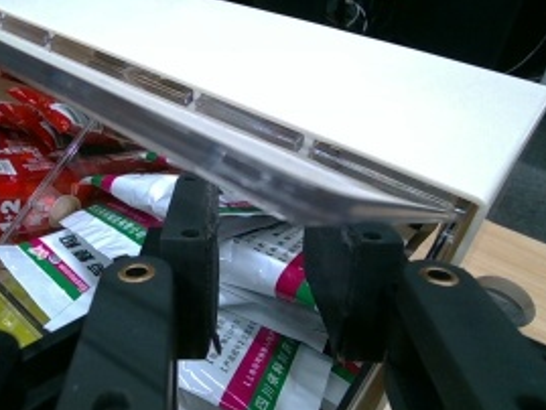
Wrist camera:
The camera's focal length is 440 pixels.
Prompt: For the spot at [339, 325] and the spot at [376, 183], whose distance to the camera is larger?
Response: the spot at [376, 183]

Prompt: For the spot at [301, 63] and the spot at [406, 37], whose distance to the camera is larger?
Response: the spot at [406, 37]

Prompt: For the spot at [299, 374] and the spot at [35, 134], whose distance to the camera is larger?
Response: the spot at [35, 134]

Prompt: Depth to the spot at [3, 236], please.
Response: 6.2 inches

